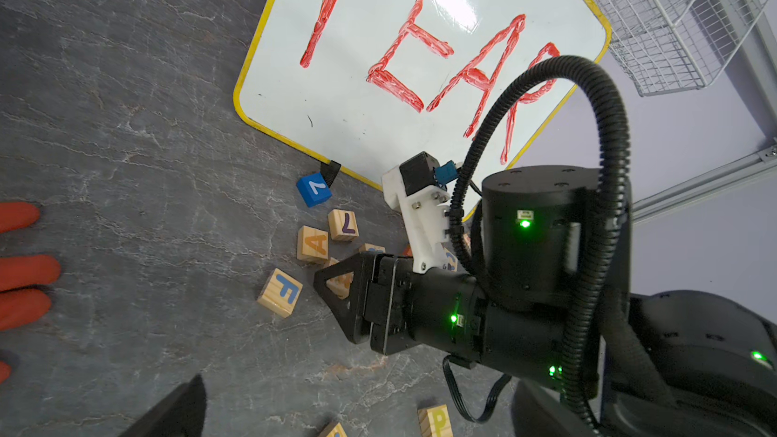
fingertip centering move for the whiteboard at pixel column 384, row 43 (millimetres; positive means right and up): (+36, +96)
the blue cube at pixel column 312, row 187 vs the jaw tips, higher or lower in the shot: higher
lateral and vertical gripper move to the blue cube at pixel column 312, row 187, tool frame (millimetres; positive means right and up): (-40, -39)
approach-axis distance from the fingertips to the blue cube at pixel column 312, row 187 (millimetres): 272
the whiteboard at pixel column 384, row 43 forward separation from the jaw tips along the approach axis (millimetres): 302
